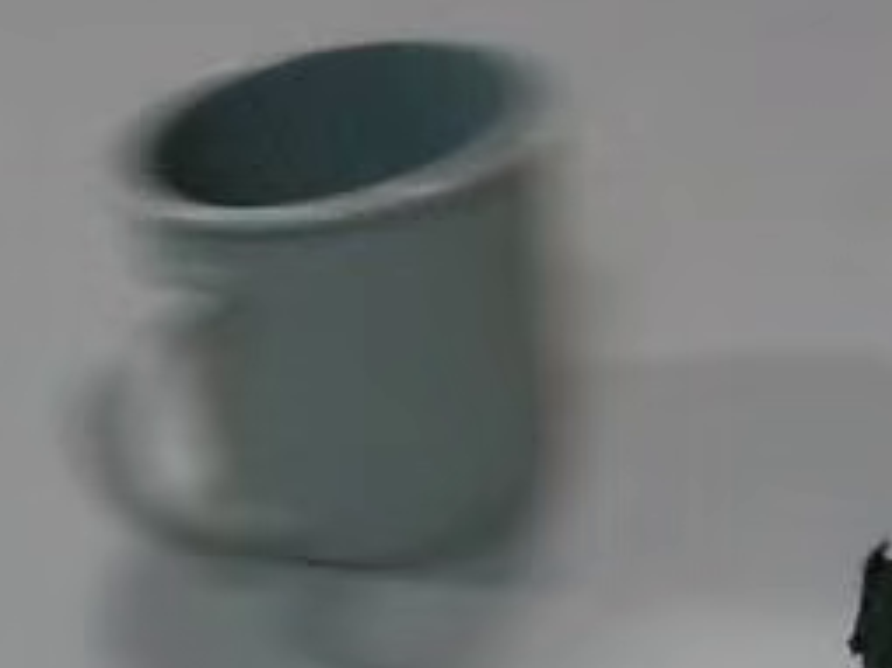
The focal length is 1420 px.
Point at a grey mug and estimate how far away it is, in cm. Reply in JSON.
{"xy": [344, 292], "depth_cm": 24.0}
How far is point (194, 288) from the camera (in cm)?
24.5
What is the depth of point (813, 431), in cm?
28.9
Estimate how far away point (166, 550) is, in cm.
29.7
